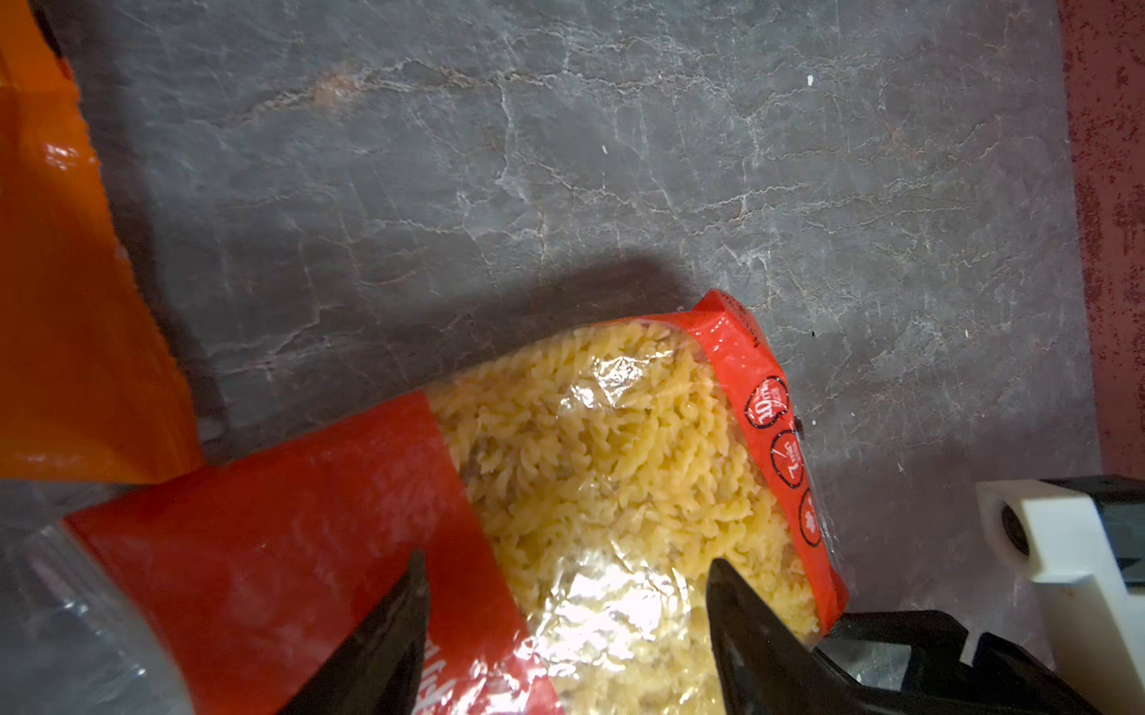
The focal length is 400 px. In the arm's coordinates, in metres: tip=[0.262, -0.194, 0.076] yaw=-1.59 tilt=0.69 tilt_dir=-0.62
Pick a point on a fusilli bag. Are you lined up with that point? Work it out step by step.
Fusilli bag: at (594, 463)
Spot straight below the gripper: (526, 550)
Offset right in the picture: about 0.022 m
Offset up in the picture: about 0.022 m
Picture right, in the arm's axes = (cos(yaw), sin(yaw)) = (cos(-1.59), sin(-1.59)) = (-0.019, -1.000)
Picture up, in the arm's axes = (-sin(yaw), cos(yaw)) = (1.000, -0.019)
Move = offset right * picture right + offset up * picture up = 0.022 * (-0.019, -1.000) + 0.022 * (1.000, -0.019) = (0.022, -0.022) m
Target = tip + move = (0.262, -0.194) + (0.022, -0.022) = (0.284, -0.216) m
Distance to move = sqrt(0.022^2 + (-0.022)^2) = 0.031 m
Lined up (within 0.02 m)? 0.031 >= 0.02, so no
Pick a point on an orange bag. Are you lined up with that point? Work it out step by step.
Orange bag: at (97, 415)
Spot straight below the gripper: (526, 550)
Offset right in the picture: about -0.103 m
Offset up in the picture: about 0.038 m
Picture right, in the arm's axes = (cos(yaw), sin(yaw)) = (cos(-1.59), sin(-1.59)) = (-0.019, -1.000)
Picture up, in the arm's axes = (-sin(yaw), cos(yaw)) = (1.000, -0.019)
Move = offset right * picture right + offset up * picture up = -0.103 * (-0.019, -1.000) + 0.038 * (1.000, -0.019) = (0.040, 0.102) m
Target = tip + move = (0.262, -0.194) + (0.040, 0.102) = (0.302, -0.092) m
Distance to move = sqrt(0.040^2 + 0.102^2) = 0.110 m
Lined up (within 0.02 m)? 0.110 >= 0.02, so no
